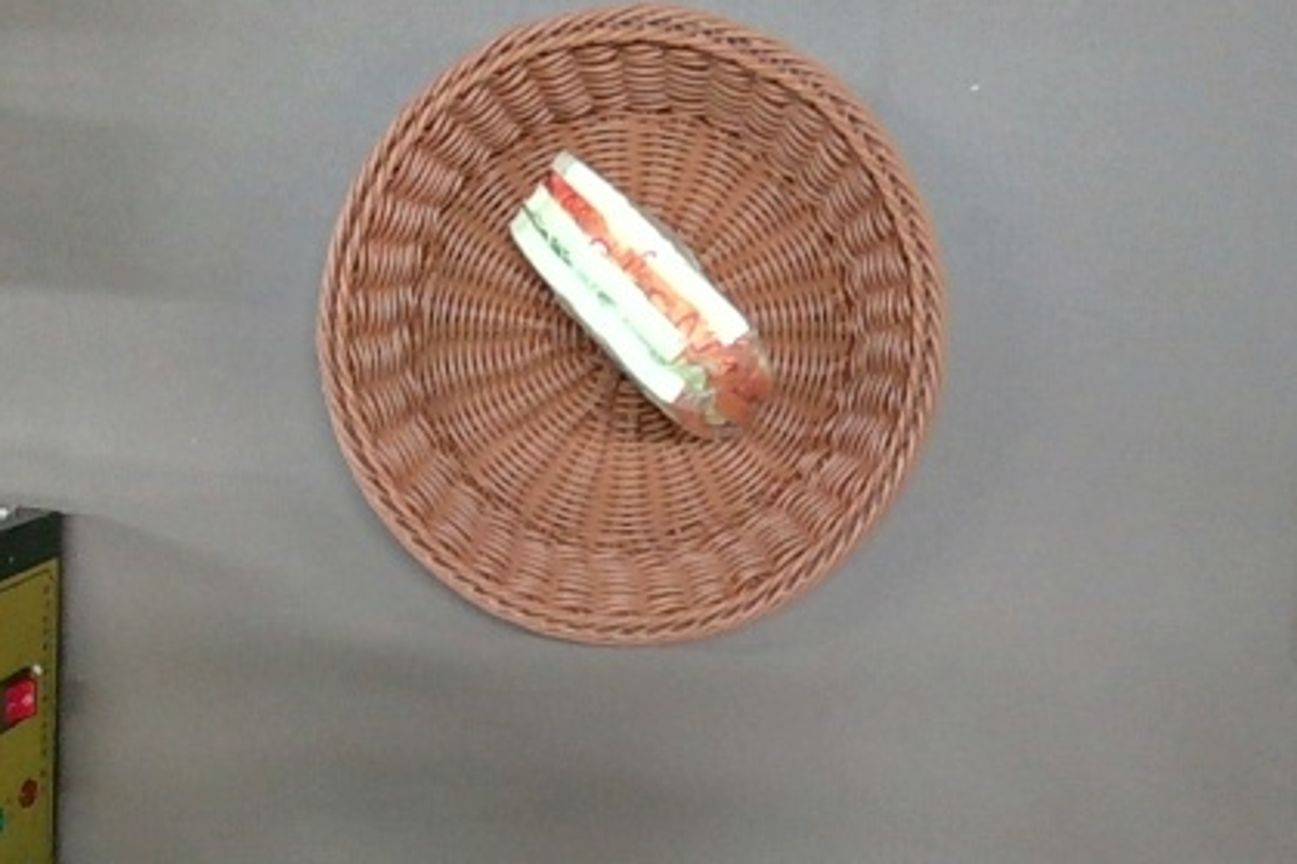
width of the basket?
0.290 metres
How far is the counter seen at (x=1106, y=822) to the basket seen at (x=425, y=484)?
0.418 metres
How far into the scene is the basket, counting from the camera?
0.595 metres
